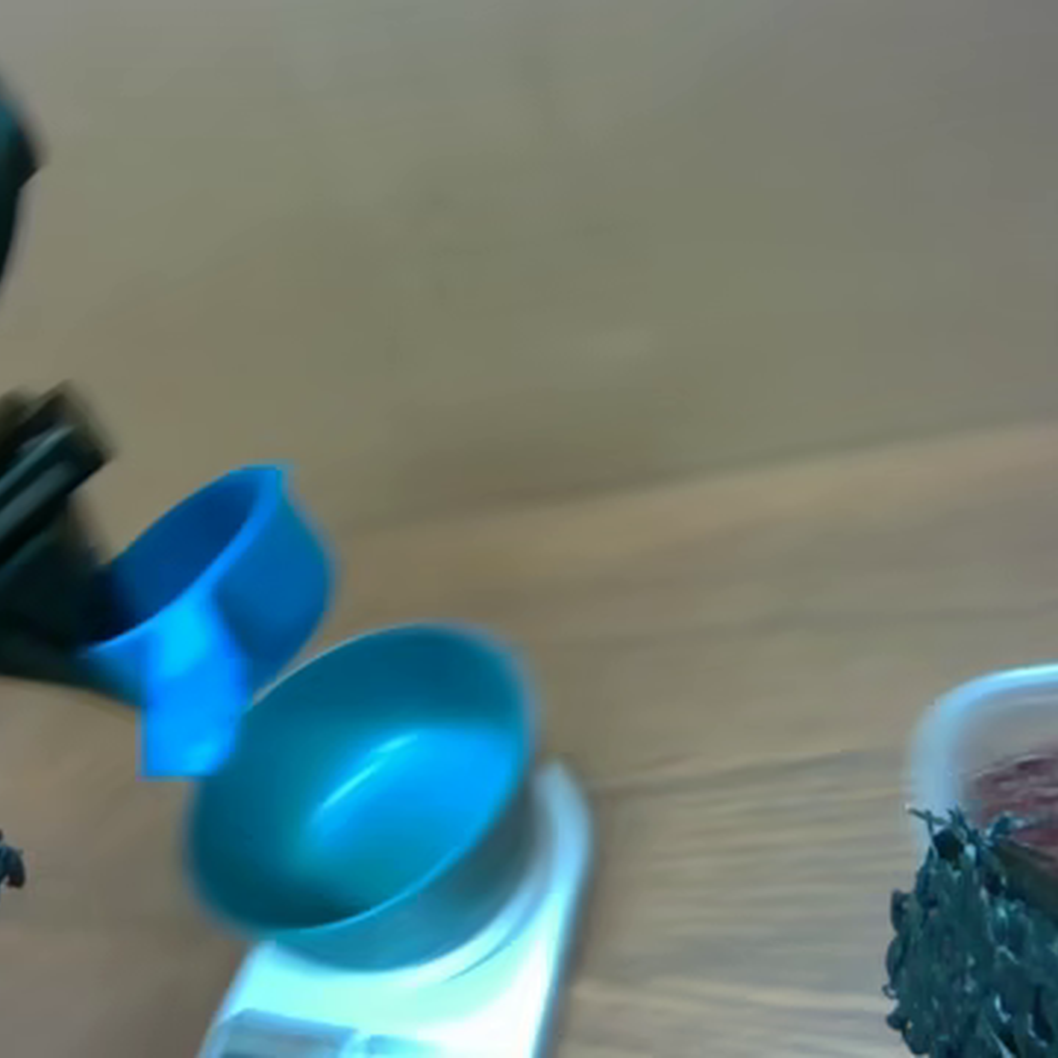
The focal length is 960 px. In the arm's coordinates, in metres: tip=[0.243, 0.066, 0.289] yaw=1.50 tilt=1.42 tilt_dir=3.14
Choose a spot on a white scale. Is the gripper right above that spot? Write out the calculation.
White scale: at (459, 1003)
Spot straight below the gripper: below the picture
Gap right in the picture ~ -0.111 m
Gap up in the picture ~ 0.156 m
Picture right, in the arm's axes = (cos(yaw), sin(yaw)) = (cos(1.50), sin(1.50)) = (0.071, 0.997)
Picture up, in the arm's axes = (-sin(yaw), cos(yaw)) = (-0.997, 0.071)
Move = gap right * picture right + gap up * picture up = -0.111 * (0.071, 0.997) + 0.156 * (-0.997, 0.071) = (-0.163, -0.100) m
New position = tip + move = (0.243, 0.066) + (-0.163, -0.100) = (0.080, -0.034) m
Length of the move = sqrt((-0.163)**2 + (-0.100)**2) = 0.191 m
Lined up (within 0.02 m)? 0.191 >= 0.02, so no
